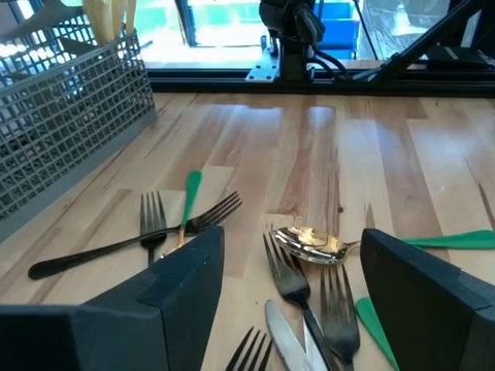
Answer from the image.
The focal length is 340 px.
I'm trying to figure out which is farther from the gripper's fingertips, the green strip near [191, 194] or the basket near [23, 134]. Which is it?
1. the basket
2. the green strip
1
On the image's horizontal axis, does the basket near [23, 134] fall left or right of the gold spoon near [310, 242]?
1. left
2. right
1
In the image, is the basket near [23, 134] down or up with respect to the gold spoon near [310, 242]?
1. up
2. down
1
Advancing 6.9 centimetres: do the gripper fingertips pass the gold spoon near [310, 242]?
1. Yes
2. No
2
